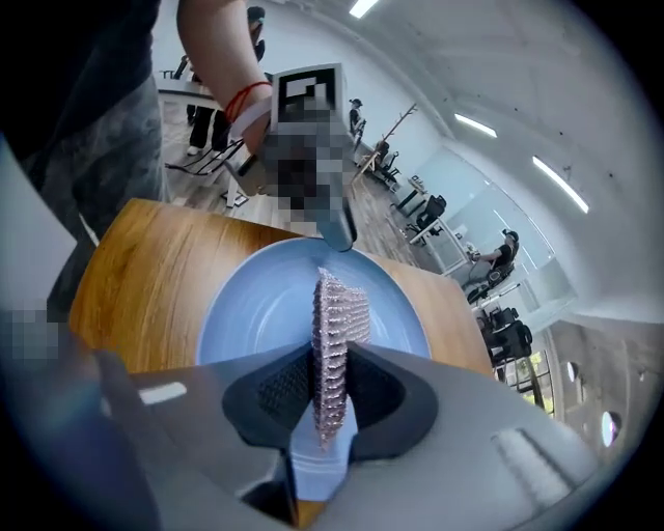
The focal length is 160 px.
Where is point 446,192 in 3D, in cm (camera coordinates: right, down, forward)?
(298.8, -189.9, 332.9)

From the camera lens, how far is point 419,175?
4.00 m

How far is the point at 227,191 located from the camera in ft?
3.43

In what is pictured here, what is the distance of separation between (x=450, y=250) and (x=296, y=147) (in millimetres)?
3851

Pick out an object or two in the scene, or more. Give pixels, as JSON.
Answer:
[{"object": "scrubber", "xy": [337, 312]}]

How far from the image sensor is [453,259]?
2.84m

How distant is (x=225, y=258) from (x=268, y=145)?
0.364 ft

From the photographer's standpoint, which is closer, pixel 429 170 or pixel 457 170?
pixel 457 170

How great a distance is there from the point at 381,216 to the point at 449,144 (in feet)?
11.64

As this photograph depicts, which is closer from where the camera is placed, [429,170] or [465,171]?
[465,171]

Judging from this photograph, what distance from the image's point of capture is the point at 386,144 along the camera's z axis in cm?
366.1

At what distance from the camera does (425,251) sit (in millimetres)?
3230

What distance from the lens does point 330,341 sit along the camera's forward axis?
0.292ft

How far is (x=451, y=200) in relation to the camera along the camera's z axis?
321.2cm

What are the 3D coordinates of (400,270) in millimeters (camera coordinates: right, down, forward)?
(155, 11, 334)

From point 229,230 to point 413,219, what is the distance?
4.68m

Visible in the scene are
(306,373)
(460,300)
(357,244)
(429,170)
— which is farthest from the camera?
(429,170)

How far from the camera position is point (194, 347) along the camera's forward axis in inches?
3.42
